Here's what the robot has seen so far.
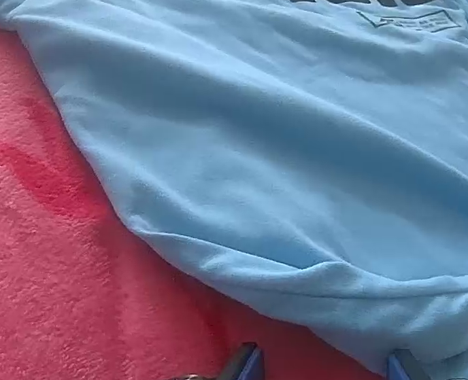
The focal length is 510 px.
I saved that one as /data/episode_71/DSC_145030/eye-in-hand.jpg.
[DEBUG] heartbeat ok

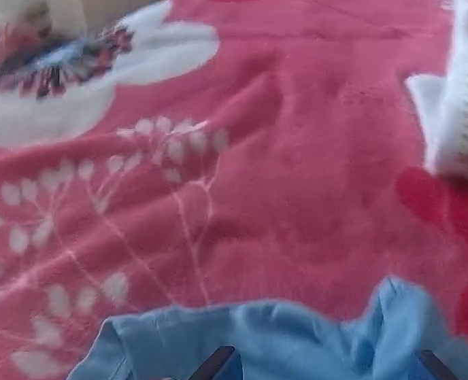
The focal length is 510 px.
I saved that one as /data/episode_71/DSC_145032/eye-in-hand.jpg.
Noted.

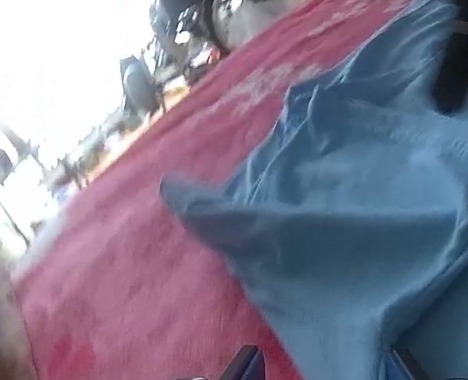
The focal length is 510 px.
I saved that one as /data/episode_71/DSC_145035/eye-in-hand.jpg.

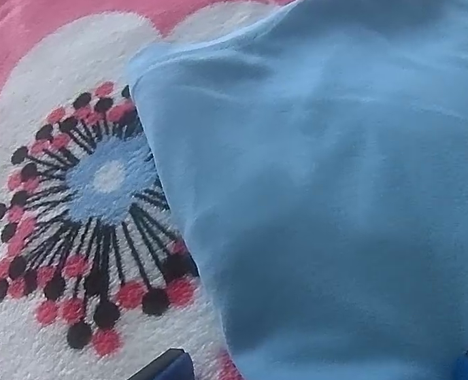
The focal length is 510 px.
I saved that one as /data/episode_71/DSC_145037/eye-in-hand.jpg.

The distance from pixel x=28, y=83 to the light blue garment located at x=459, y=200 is nine inches.
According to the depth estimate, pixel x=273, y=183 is seven inches from the camera.
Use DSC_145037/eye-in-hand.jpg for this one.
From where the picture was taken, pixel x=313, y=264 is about six inches away.
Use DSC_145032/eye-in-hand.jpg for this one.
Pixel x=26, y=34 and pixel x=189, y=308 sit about fifty-five inches from each other.
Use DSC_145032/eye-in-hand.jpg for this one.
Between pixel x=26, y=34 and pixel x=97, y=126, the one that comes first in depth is pixel x=97, y=126.
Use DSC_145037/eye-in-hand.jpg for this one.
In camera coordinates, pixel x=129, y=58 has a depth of ten inches.
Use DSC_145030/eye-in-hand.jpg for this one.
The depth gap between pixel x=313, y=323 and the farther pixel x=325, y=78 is three inches.
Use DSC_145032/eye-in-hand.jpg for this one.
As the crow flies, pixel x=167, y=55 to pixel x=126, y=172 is five inches.
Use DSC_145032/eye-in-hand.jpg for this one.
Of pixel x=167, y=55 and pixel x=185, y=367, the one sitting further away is pixel x=167, y=55.
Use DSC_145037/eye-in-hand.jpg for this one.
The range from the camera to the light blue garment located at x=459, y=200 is six inches.
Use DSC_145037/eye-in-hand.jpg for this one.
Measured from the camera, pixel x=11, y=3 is thirteen inches away.
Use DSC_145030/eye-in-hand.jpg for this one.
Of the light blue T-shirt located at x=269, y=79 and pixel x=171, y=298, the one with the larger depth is the light blue T-shirt located at x=269, y=79.
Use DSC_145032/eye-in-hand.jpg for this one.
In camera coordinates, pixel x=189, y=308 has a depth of eight inches.
